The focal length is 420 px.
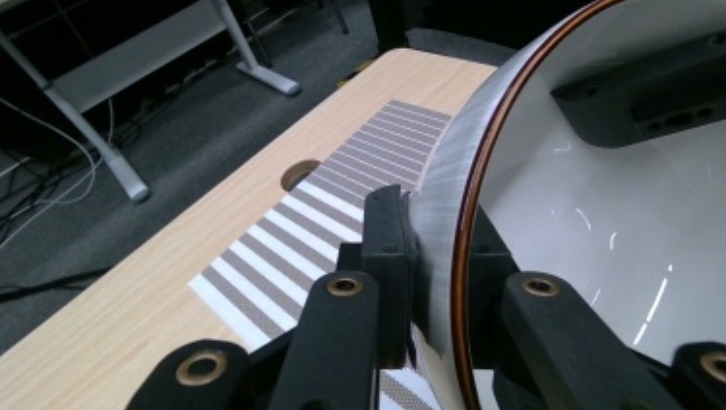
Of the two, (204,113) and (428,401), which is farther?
(204,113)

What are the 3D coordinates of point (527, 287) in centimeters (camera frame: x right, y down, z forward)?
(2.7, 1.4, 6.8)

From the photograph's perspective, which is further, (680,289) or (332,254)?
(332,254)

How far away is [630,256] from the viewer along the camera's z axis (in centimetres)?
13.6

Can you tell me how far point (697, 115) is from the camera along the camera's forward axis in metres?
0.086

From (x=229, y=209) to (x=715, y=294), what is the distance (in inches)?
16.14

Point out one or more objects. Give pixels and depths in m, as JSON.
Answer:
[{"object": "grey-and-white striped mat", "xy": [341, 202], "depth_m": 0.410}]

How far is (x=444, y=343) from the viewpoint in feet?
0.223

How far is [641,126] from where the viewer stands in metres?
0.092

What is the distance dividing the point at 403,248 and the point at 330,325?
2.3 centimetres

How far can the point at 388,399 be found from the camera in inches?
10.78

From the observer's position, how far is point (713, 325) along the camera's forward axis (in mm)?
128

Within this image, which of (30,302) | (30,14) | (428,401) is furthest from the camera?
(30,14)

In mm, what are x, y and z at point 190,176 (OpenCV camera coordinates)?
(-668, -110, 1658)

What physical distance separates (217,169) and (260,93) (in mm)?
508

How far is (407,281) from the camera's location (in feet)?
0.251

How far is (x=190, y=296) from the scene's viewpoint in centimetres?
38.2

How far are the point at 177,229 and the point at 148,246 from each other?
0.033 metres
